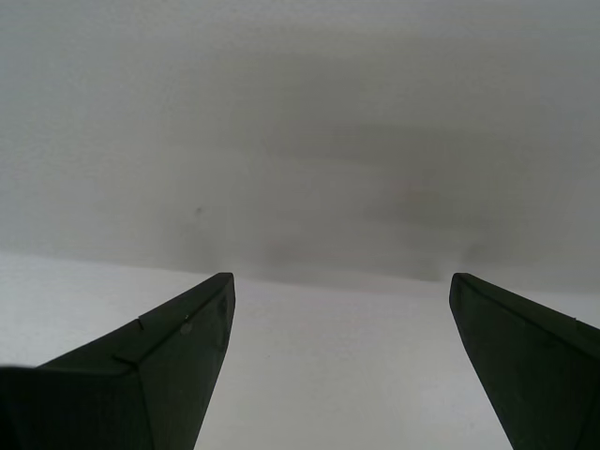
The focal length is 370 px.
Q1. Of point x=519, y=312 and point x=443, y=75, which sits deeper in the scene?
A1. point x=443, y=75

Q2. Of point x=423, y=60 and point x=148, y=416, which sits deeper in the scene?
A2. point x=423, y=60

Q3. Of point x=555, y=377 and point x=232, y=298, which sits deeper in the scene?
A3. point x=232, y=298

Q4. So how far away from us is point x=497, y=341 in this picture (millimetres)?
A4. 83 mm

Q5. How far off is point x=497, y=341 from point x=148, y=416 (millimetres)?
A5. 74 mm

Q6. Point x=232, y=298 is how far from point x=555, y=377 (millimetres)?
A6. 76 mm

